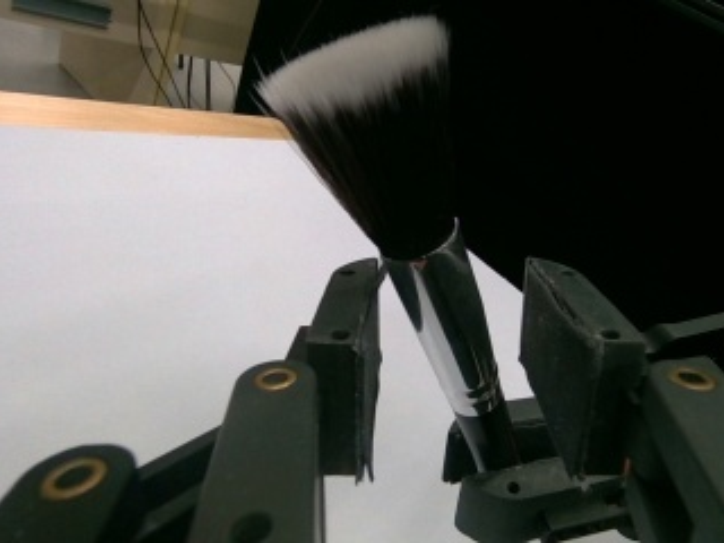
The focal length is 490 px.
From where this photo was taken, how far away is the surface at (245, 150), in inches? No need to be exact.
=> About 20 inches
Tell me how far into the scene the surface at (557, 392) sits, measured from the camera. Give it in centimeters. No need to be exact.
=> About 9 centimeters
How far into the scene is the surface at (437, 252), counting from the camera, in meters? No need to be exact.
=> About 0.08 meters
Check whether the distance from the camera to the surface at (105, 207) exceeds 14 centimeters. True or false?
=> True
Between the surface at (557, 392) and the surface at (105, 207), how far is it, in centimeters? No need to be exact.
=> About 33 centimeters
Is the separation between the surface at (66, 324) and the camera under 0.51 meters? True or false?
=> True
